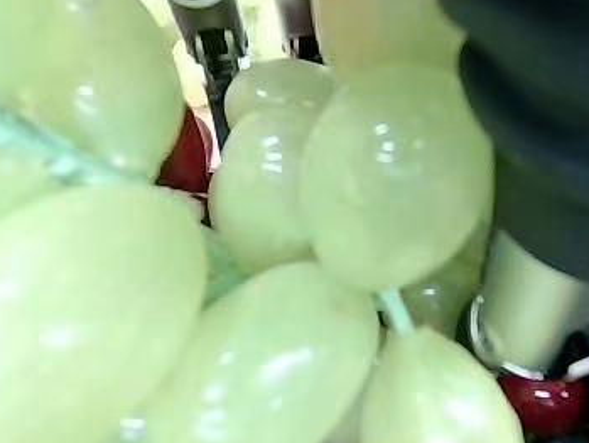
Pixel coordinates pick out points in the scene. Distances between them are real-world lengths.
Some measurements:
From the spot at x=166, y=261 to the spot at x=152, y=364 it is 0.014 m.
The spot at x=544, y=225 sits 0.062 m from the camera.
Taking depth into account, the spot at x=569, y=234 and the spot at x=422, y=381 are 0.030 m apart.
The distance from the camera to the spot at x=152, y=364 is 0.073 m.
